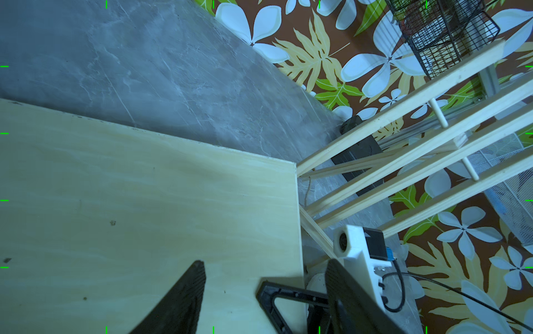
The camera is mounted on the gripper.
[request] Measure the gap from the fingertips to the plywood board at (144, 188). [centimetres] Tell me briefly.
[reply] My estimate: 14.1 cm.
